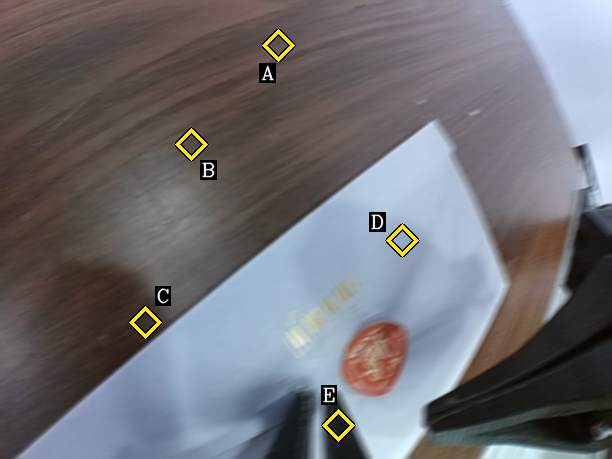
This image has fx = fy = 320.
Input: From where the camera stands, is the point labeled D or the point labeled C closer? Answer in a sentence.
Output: That's the point labeled C.
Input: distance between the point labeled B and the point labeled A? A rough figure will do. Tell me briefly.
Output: About 6 centimeters.
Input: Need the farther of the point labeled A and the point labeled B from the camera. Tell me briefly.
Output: The point labeled A, by depth.
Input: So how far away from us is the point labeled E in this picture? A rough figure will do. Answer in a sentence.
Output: It's roughly 7 centimeters from the lens.
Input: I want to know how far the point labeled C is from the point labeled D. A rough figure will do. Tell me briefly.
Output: Straight line: 10 centimeters.
